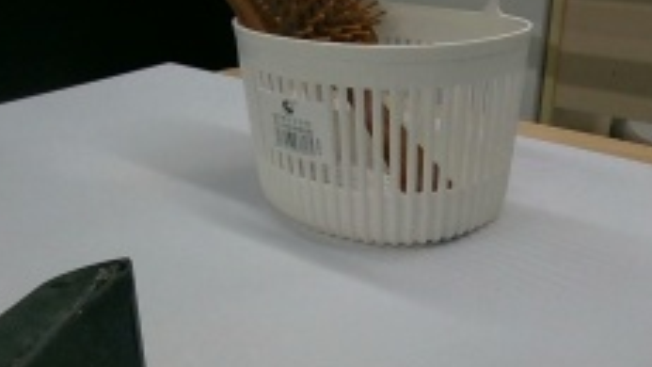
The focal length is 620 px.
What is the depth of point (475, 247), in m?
0.31
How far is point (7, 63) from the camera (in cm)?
88.6
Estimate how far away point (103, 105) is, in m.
0.54
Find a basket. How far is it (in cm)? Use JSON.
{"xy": [382, 119], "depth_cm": 27.9}
